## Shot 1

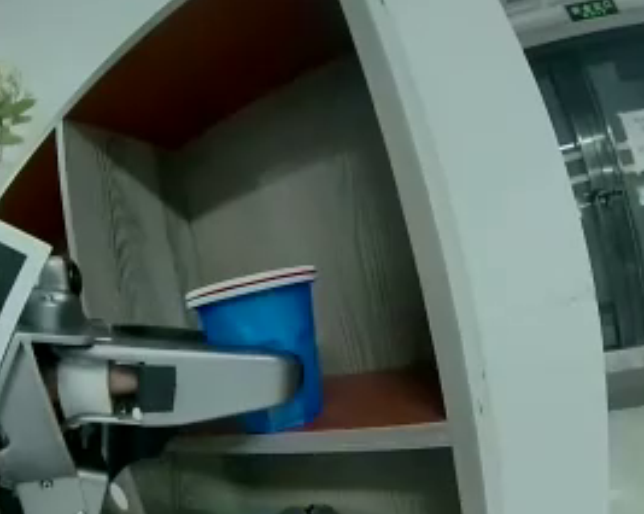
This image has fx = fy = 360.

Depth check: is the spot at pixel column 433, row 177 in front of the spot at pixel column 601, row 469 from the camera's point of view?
Yes.
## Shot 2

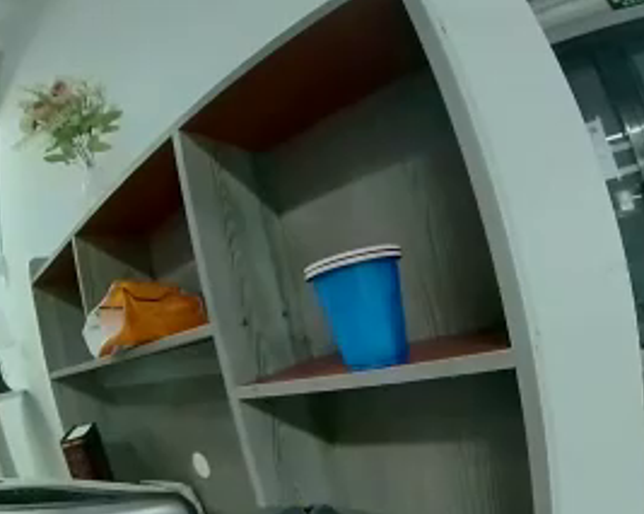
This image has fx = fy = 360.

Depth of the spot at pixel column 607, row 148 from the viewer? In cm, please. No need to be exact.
220 cm.
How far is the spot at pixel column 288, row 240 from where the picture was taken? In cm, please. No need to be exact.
45 cm.
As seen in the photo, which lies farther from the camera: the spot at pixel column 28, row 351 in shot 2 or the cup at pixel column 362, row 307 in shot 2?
The spot at pixel column 28, row 351 in shot 2.
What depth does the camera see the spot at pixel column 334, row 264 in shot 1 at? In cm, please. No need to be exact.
31 cm.
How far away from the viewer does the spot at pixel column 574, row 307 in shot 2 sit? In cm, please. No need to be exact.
28 cm.
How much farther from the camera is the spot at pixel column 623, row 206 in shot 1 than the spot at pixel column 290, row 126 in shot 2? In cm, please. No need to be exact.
175 cm.
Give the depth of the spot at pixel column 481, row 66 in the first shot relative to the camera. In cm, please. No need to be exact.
26 cm.
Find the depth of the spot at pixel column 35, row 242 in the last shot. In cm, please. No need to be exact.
104 cm.
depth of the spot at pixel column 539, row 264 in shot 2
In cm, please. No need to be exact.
30 cm.
